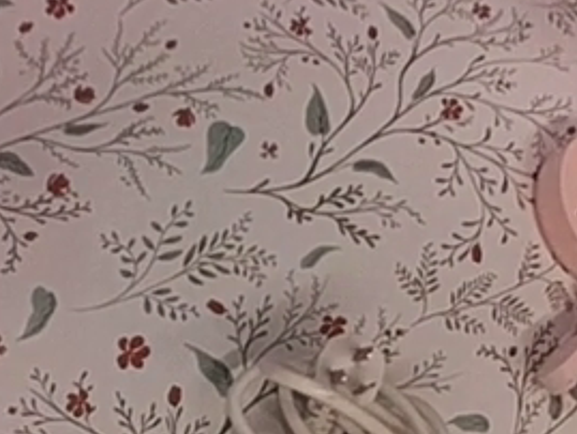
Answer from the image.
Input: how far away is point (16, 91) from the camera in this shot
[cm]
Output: I'd estimate 37.1 centimeters.
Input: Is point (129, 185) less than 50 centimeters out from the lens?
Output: yes
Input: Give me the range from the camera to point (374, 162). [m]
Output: The depth is 0.419 meters.
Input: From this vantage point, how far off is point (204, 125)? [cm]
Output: 39.6 centimeters from the camera.
